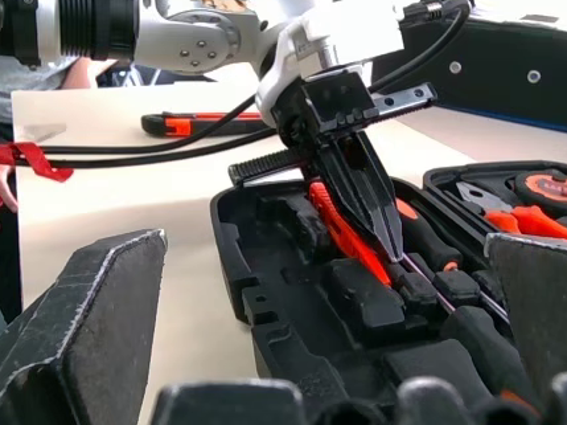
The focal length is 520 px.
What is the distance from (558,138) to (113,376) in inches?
21.64

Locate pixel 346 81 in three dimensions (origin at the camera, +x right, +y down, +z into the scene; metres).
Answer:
(0.032, -0.065, 0.263)

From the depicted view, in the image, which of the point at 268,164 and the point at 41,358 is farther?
the point at 268,164

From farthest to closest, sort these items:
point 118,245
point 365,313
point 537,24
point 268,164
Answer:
point 537,24 > point 268,164 > point 365,313 > point 118,245

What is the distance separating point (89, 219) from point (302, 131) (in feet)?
0.53

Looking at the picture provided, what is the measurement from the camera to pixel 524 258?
90 mm

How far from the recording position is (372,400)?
19.4 centimetres

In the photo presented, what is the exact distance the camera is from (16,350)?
6.1 cm

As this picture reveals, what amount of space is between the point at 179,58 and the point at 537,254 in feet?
0.85

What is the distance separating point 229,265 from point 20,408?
19.4 cm

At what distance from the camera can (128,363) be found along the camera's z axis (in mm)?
77

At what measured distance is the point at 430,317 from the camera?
0.23 metres

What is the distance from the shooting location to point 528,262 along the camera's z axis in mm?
89

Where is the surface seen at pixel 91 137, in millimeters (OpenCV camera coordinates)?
(-182, -72, 502)

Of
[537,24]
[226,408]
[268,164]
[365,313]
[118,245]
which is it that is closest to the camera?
[226,408]

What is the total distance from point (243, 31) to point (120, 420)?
0.854 feet

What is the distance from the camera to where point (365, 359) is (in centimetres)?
21.7

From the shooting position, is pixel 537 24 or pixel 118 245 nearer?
pixel 118 245

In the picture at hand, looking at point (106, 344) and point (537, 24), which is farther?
point (537, 24)

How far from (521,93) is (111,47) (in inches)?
16.63

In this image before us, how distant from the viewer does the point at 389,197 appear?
0.27 meters

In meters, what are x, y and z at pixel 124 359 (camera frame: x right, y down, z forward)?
(-0.023, 0.021, 0.076)

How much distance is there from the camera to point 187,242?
0.32 metres
